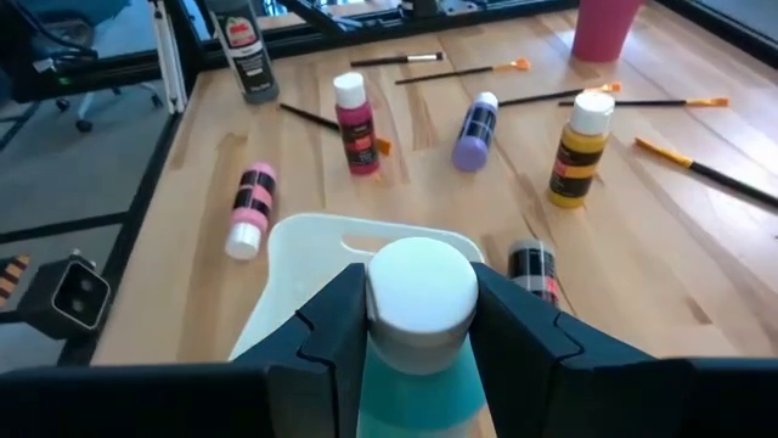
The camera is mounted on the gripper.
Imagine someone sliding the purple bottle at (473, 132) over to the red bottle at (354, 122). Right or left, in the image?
Left.
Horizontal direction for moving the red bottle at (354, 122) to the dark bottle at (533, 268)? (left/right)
Right.
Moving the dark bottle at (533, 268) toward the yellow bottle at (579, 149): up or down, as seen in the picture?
Up.
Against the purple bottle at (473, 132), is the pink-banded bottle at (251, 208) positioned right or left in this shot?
Left.
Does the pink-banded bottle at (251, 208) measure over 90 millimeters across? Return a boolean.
False
